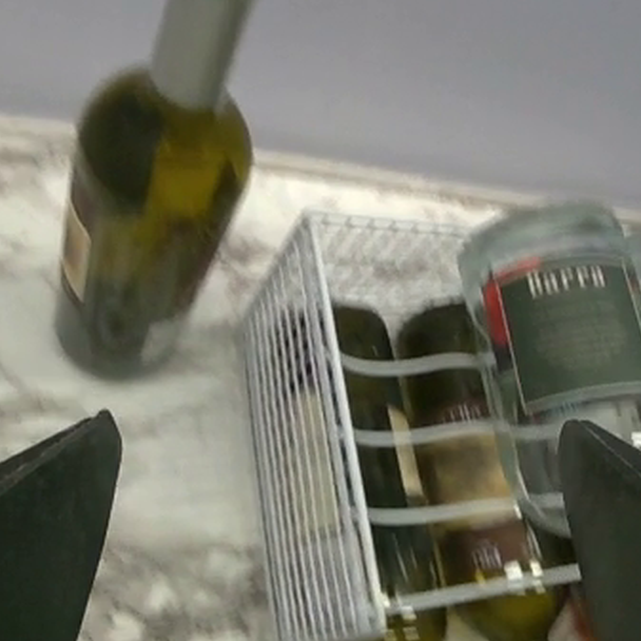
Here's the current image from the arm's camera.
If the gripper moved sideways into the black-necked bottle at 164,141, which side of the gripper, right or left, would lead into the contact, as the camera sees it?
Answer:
Left
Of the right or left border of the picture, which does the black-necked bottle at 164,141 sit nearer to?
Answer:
Left
